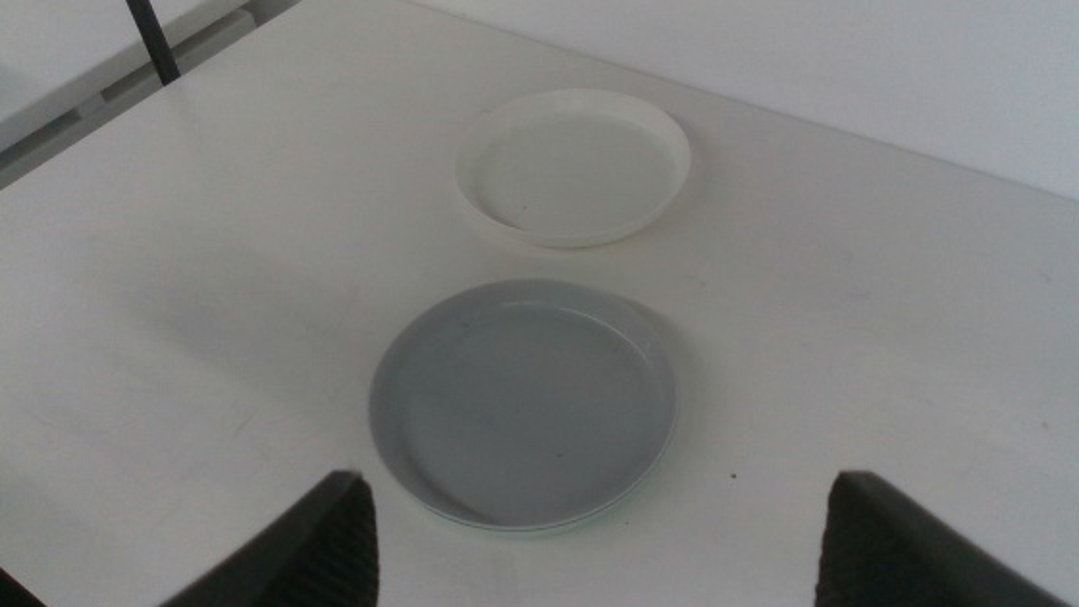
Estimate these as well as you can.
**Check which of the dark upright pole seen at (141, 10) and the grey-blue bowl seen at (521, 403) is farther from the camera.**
dark upright pole

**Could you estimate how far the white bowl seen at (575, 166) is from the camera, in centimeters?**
67.8

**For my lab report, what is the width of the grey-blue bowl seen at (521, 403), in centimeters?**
18.5

